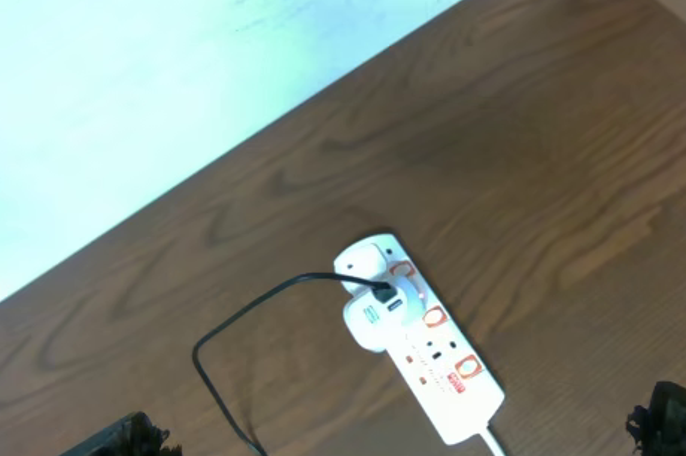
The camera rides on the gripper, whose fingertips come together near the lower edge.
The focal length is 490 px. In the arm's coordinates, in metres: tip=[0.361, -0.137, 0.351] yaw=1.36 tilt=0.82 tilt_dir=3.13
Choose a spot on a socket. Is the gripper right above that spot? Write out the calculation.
Socket: at (422, 352)
Where the gripper would land: (471, 450)
Error right in the image ≈ -0.037 m
Error up in the image ≈ 0.082 m
Image right, in the arm's axes = (cos(yaw), sin(yaw)) = (cos(1.36), sin(1.36)) = (0.209, 0.978)
Image up, in the arm's axes = (-sin(yaw), cos(yaw)) = (-0.978, 0.209)
Move = error right · image right + error up · image up = -0.037 · (0.209, 0.978) + 0.082 · (-0.978, 0.209) = (-0.088, -0.019) m
New position = tip + move = (0.361, -0.137) + (-0.088, -0.019) = (0.273, -0.156) m
Length of the move = √((-0.088)² + (-0.019)²) = 0.090 m
Lined up (within 0.02 m)? 0.090 ≥ 0.02, so no
